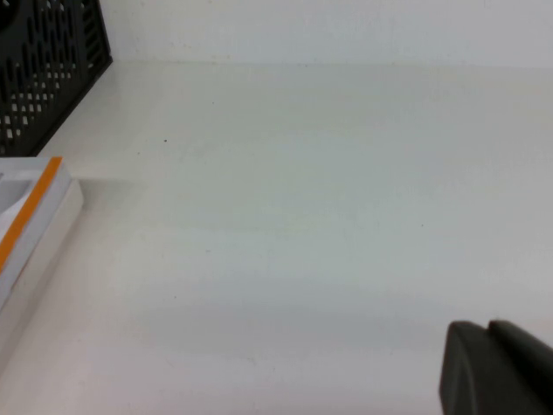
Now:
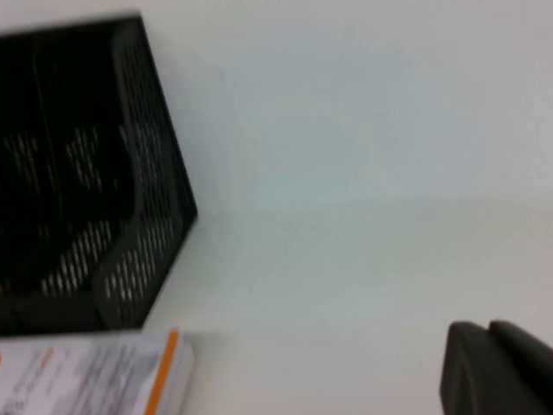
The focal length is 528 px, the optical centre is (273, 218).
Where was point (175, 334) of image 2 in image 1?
[57, 161]
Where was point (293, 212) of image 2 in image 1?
[226, 70]
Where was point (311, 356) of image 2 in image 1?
[227, 207]
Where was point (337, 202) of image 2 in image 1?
[278, 63]
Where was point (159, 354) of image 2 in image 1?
[34, 180]
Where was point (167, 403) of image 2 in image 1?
[37, 234]
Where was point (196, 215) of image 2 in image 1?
[109, 58]
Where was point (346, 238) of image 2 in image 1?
[283, 99]
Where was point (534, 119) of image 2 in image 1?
out of view
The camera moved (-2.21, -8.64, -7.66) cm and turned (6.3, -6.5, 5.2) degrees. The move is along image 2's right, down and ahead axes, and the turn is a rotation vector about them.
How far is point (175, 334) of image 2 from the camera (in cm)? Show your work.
In image 1: (57, 161)
Lens distortion: small
Corrected for the turn = (57, 161) rotated by (-6.3, 6.5, -5.2) degrees = (123, 237)
Parallax in y = 237 − 334 = -97 px
Pixels from centre = 237 − 218 = 19 px
Depth = (focal length × move down − pixels from centre × move ahead) / parallax = (528 × (-8.64) − 19 × (-7.66)) / (-97) = (-4561.92 − (-145.54)) / (-97) = -4416.38 / (-97) = 45.5 cm
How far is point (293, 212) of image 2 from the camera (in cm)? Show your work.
In image 1: (226, 70)
Lens distortion: small
Corrected for the turn = (226, 70) rotated by (-6.3, 6.5, -5.2) degrees = (276, 134)
Parallax in y = 134 − 212 = -78 px
Pixels from centre = 134 − 218 = -84 px
Depth = (focal length × move down − pixels from centre × move ahead) / parallax = (528 × (-8.64) − (-84) × (-7.66)) / (-78) = (-4561.92 − 643.44) / (-78) = -5205.36 / (-78) = 66.7 cm
